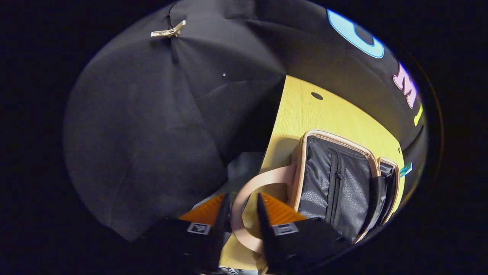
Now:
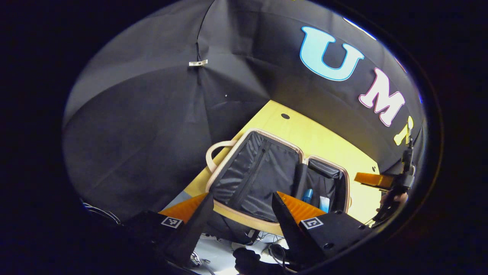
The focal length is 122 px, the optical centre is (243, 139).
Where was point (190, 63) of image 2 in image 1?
[153, 34]
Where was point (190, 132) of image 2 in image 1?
[180, 141]
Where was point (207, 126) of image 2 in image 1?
[203, 126]
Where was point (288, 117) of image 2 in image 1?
[321, 97]
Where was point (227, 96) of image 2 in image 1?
[226, 75]
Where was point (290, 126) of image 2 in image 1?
[330, 110]
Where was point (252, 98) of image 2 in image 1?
[262, 75]
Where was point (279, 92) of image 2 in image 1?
[299, 65]
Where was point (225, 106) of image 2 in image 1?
[226, 90]
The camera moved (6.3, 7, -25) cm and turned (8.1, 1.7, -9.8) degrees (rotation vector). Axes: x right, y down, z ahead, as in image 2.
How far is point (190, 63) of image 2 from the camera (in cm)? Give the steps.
In image 1: (153, 34)
Lens distortion: too large to triangulate
Depth ≈ 39.8 cm
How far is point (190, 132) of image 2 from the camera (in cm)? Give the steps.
In image 1: (180, 141)
Lens distortion: too large to triangulate
Depth ≈ 62.8 cm
